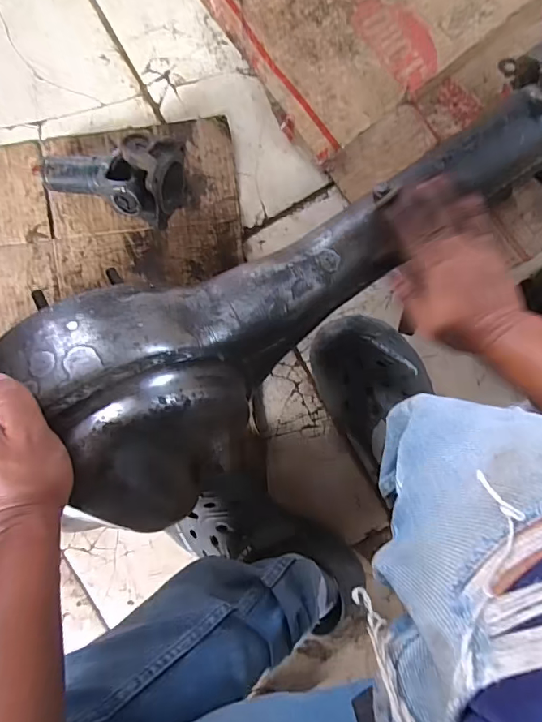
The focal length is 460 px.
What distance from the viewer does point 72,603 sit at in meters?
0.63

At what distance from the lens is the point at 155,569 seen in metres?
0.62

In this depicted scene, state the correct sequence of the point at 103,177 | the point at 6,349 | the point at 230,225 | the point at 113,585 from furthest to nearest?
the point at 113,585 > the point at 230,225 > the point at 103,177 > the point at 6,349

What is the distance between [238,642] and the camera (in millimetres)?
411

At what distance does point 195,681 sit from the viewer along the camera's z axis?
0.37 metres

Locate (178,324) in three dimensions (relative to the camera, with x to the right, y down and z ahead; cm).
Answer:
(-7.4, -3.0, 37.3)

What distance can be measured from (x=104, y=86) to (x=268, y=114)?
0.20m

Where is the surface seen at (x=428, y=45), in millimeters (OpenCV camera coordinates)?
(175, -350, 516)

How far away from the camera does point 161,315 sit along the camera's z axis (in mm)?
370

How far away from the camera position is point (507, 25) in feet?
1.67

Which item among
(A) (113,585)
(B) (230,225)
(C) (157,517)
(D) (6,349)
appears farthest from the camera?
(A) (113,585)

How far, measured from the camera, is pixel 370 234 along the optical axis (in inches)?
16.22

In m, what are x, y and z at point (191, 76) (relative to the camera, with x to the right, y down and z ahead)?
(-0.092, -0.330, 0.539)

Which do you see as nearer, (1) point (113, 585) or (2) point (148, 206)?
(2) point (148, 206)

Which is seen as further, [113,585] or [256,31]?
[113,585]

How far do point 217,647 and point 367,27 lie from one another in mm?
648

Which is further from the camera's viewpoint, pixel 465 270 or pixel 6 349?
pixel 465 270

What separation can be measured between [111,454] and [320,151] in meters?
0.41

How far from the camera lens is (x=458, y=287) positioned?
1.334 feet

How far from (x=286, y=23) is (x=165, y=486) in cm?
51.5

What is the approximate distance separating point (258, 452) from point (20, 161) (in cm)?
45.9

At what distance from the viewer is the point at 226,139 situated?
21.24 inches

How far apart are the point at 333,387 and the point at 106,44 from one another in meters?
0.48
